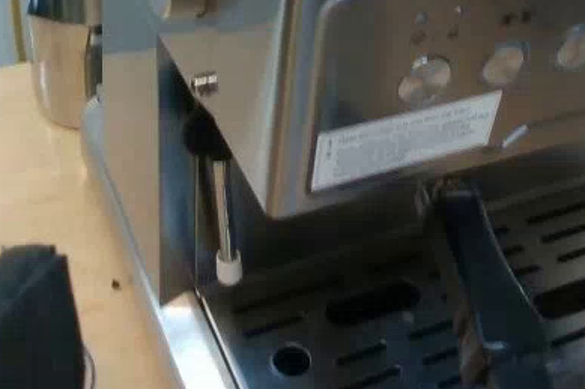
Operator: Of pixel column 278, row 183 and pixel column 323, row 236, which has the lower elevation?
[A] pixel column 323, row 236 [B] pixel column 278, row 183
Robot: [A] pixel column 323, row 236
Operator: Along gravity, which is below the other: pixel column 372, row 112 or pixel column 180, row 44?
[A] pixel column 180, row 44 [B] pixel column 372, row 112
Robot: [A] pixel column 180, row 44
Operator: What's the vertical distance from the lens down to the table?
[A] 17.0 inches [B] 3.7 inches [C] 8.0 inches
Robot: [A] 17.0 inches
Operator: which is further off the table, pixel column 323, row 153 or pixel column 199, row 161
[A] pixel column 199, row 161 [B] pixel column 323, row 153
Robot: [B] pixel column 323, row 153
